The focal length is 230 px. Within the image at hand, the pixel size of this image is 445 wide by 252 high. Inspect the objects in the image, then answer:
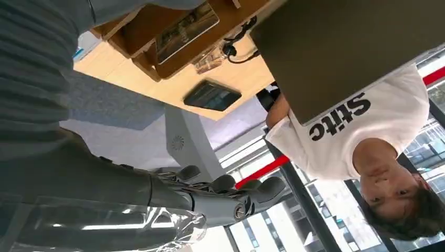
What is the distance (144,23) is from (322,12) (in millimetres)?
244

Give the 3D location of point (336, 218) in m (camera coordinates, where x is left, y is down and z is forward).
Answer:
(-1.613, 1.284, 3.189)

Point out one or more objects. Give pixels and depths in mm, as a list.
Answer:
- card (186,31): 169 mm

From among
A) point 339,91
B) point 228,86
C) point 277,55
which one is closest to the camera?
point 339,91

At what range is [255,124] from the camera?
3.503 m

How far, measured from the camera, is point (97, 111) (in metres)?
1.526

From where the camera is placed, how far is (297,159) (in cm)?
94.8

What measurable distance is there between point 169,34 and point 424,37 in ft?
0.750

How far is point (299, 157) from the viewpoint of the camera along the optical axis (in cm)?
94.1

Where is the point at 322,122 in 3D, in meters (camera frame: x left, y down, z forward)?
(-0.384, -0.017, 0.881)

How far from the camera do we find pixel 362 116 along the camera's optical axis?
0.824m

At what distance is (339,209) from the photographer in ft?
10.502

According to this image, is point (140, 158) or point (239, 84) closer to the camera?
point (239, 84)

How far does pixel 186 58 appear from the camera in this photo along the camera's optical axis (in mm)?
205

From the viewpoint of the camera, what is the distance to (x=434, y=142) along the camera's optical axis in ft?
8.769

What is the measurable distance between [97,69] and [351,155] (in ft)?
2.776

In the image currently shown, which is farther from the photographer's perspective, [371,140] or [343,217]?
[343,217]

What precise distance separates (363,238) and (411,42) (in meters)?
3.589
